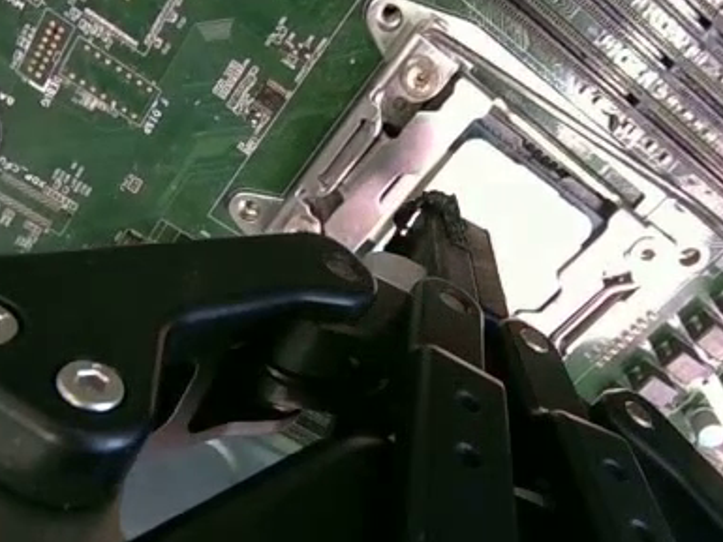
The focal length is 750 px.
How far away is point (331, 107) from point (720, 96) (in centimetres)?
8.5

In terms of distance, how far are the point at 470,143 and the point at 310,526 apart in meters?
0.107

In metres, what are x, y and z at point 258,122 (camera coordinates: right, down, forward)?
(-0.023, -0.034, 0.172)

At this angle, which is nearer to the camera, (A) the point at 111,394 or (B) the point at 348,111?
(A) the point at 111,394

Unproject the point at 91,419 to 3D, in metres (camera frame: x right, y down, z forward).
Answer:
(-0.026, 0.014, 0.072)

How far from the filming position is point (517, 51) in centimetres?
16.1

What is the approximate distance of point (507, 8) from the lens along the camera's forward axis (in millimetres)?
154

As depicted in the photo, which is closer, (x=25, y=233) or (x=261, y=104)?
(x=261, y=104)

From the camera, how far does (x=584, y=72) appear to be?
0.160m

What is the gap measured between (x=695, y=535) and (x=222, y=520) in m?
0.067

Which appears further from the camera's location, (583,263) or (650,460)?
(583,263)

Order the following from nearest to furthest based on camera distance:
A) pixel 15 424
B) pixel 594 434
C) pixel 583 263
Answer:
pixel 15 424 < pixel 594 434 < pixel 583 263

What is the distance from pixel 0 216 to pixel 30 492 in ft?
0.434

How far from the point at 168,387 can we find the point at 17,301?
2.3cm

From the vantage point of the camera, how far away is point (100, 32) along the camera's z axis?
0.163 m

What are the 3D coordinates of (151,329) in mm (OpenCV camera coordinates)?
(-24, 7, 87)

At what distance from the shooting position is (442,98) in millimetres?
161

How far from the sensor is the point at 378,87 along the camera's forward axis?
0.161 metres

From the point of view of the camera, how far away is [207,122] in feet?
0.566

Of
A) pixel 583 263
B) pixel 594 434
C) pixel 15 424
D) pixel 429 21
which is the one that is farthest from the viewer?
pixel 583 263

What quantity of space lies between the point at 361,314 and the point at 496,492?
41 mm

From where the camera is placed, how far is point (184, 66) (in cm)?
16.6

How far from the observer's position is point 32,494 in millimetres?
73
